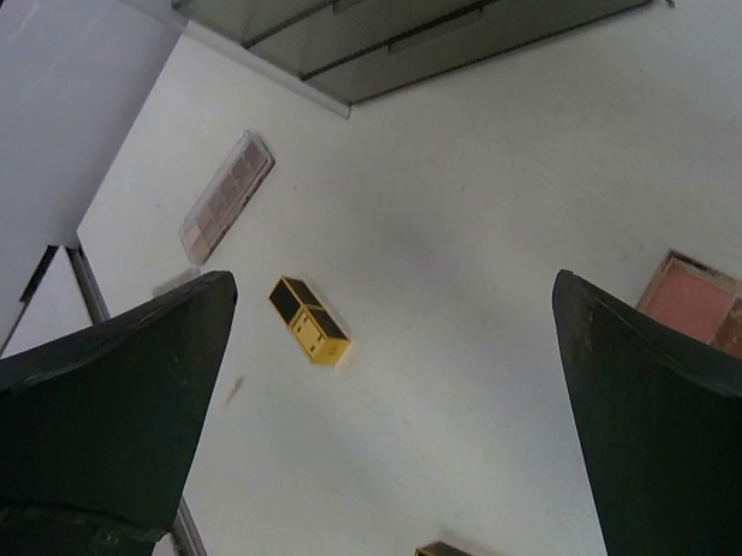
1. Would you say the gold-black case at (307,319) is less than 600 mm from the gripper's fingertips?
Yes
